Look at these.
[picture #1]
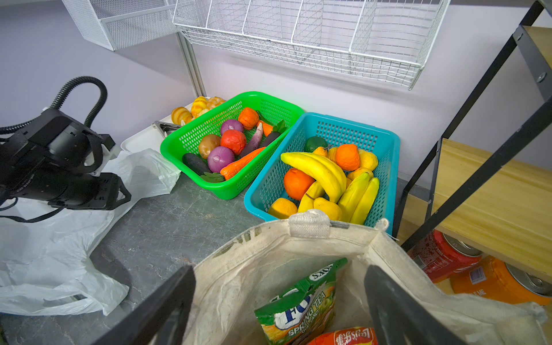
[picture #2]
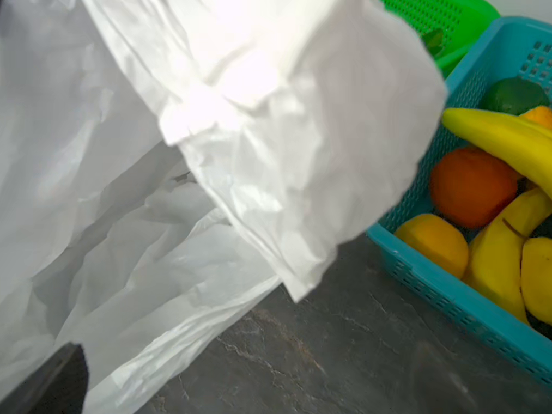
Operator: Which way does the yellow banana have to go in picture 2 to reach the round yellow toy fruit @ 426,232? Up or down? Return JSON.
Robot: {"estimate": "down"}
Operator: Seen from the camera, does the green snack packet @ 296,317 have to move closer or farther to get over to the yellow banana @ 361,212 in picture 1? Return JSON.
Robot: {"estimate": "farther"}
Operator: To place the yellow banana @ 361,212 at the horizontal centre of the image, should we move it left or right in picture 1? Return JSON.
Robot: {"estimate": "left"}
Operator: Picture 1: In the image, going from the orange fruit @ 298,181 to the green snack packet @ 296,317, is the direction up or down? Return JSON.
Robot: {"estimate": "down"}
